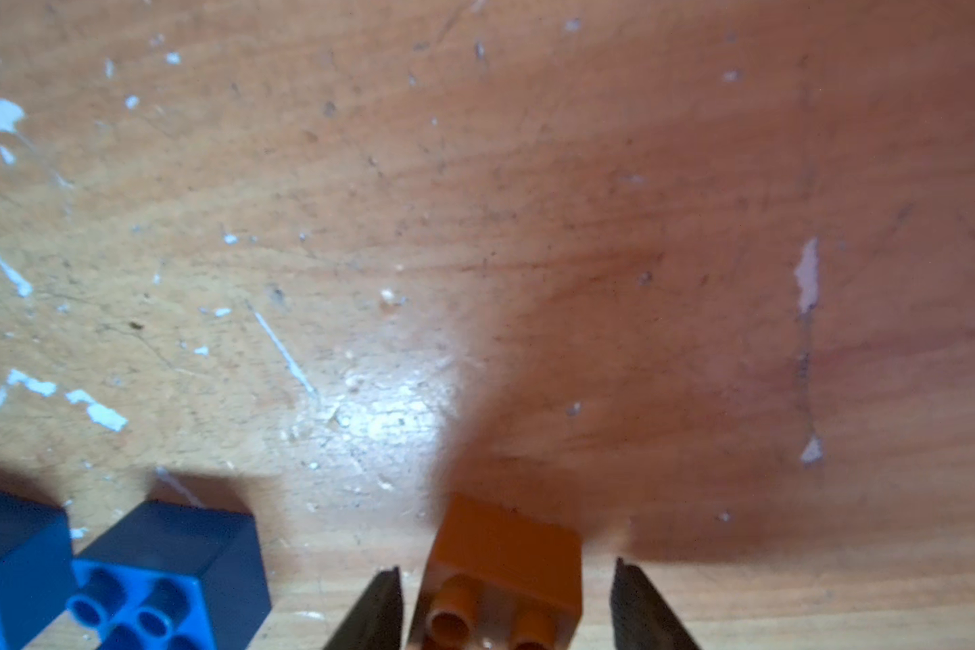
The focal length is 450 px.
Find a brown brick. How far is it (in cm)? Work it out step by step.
Location: (497, 614)
Opposite edges: (420, 588), (572, 637)
Size in the image = sqrt((572 - 420)**2 + (637 - 588)**2) = 160 px
Actual size ~ 3.1 cm
Distance = focal length * actual size / size in the image = 450 * 3.1 / 160 = 8.7 cm
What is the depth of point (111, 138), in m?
0.091
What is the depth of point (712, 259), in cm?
8.2
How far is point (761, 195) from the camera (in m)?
0.078
